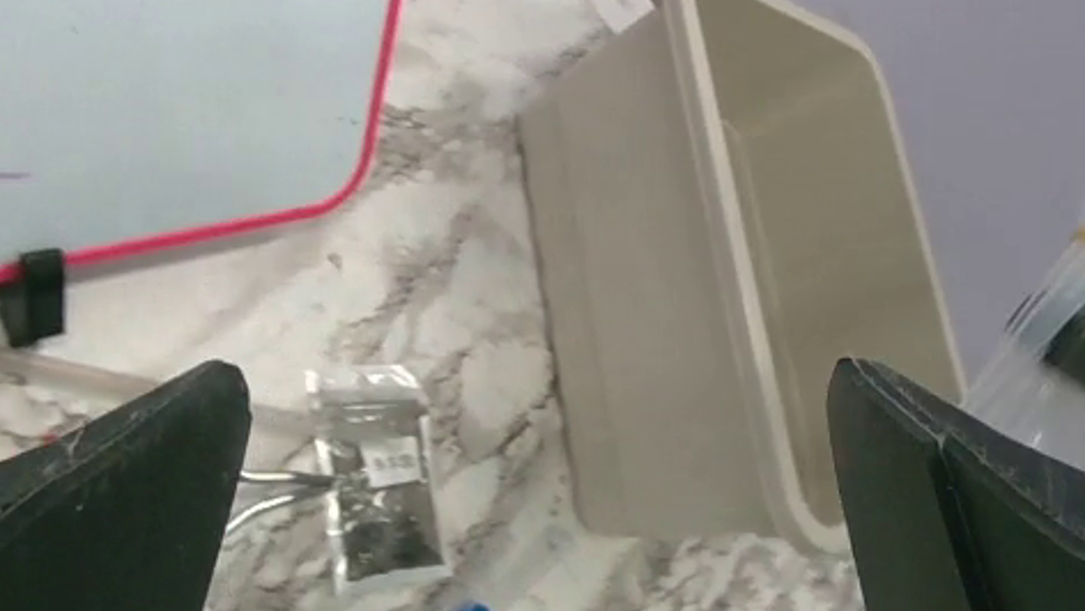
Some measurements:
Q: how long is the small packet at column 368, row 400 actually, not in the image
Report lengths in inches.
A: 3.7 in
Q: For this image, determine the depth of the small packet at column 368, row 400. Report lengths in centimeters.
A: 44.4 cm
